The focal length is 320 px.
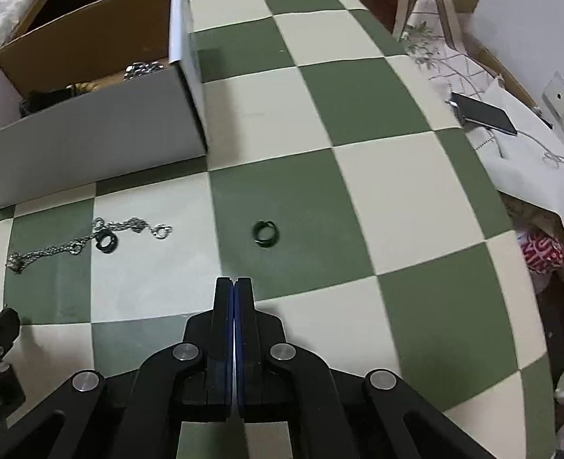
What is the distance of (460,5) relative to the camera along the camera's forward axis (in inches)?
21.13

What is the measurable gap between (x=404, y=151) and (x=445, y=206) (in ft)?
0.142

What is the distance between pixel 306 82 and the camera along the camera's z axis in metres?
0.216

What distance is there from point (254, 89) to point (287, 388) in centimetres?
19.8

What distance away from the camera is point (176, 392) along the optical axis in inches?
2.63

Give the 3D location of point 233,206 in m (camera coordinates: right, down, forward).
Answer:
(-0.027, -0.013, 0.177)

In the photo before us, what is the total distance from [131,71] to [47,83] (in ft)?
0.288

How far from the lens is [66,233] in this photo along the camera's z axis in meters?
0.171

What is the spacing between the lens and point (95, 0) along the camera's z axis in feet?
3.856

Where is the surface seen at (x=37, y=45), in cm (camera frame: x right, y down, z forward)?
(-19.6, -15.1, 17.3)

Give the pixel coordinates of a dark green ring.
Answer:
[265, 235]

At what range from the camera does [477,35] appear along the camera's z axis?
0.611m

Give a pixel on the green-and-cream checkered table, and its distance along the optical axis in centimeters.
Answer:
(340, 112), 20.4 centimeters

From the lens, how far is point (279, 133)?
0.197m

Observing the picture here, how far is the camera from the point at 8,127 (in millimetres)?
118

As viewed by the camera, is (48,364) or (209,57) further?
(209,57)

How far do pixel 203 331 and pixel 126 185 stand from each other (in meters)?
0.132

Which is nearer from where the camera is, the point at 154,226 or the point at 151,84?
the point at 151,84
